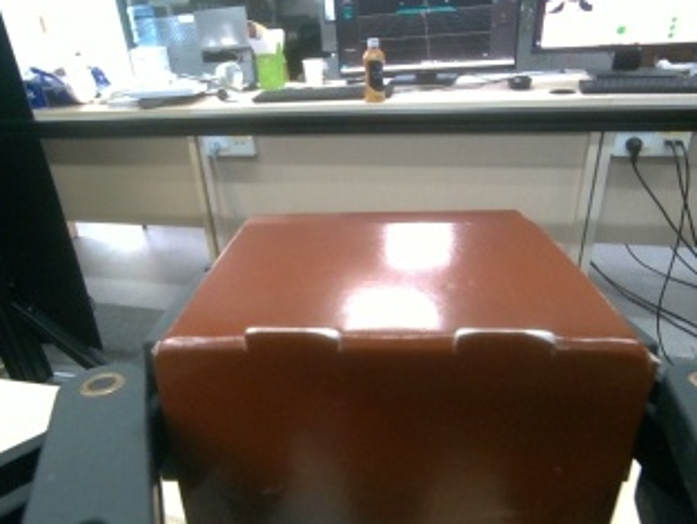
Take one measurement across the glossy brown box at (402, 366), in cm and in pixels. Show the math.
Physical size ≈ 6.9 cm
Opposite edges: (156, 366), (653, 366)
Size in the image = 653 - 156 = 497 px
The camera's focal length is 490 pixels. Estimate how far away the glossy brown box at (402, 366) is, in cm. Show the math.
Depth = focal length · physical size / size in the image = 490 · 6.9 / 497 = 6.8 cm
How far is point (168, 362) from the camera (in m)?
0.069
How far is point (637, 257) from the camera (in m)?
1.848
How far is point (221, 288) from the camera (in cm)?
8.1
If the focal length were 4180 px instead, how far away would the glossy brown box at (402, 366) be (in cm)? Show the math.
Depth = focal length · physical size / size in the image = 4180 · 6.9 / 497 = 58.0 cm
